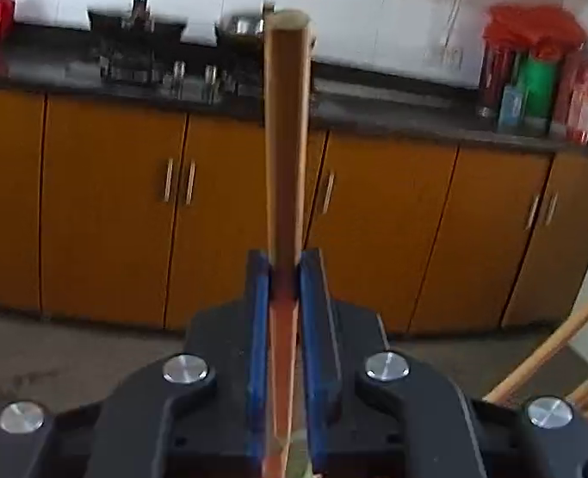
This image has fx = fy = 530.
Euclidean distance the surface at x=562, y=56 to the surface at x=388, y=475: 2.1 m
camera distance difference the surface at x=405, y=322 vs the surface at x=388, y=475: 1.6 m
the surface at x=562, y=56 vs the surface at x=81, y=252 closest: the surface at x=81, y=252
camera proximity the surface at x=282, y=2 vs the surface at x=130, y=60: the surface at x=130, y=60
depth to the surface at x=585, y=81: 1.6 m
